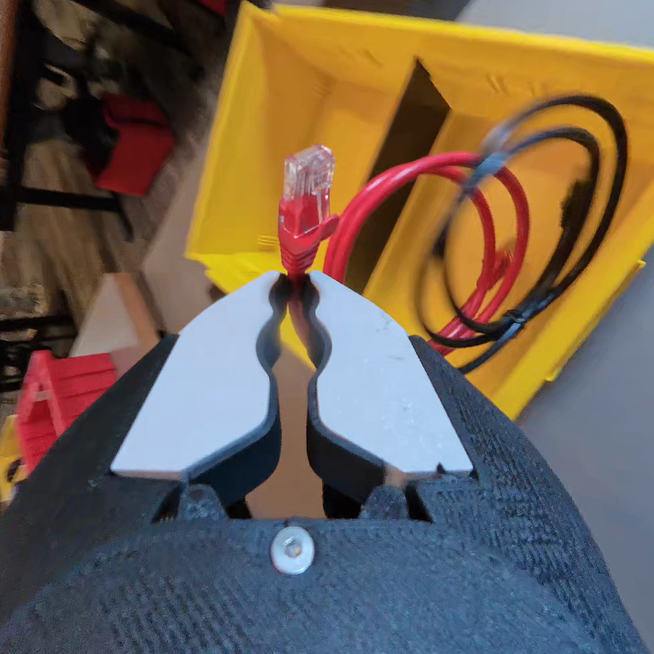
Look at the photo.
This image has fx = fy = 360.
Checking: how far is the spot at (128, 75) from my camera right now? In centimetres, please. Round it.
~182 centimetres
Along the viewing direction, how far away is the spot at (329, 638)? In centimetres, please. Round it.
~5 centimetres
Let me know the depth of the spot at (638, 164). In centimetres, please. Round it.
~22 centimetres
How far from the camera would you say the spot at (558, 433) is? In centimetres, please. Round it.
~28 centimetres
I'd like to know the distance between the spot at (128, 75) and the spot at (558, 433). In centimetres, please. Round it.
~249 centimetres
